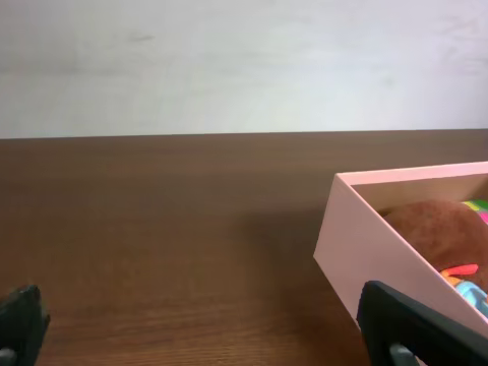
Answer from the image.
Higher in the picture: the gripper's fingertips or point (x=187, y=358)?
The gripper's fingertips are higher in the picture.

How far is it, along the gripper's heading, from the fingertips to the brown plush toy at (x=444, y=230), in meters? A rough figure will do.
Approx. 0.16m.

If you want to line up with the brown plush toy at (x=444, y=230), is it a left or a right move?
The brown plush toy at (x=444, y=230)? right.

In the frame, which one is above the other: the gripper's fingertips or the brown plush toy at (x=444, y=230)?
In the frame, the brown plush toy at (x=444, y=230) is above the gripper's fingertips.

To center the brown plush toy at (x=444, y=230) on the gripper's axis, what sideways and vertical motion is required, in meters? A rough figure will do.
The gripper should go 0.20m right and 0.09m down.

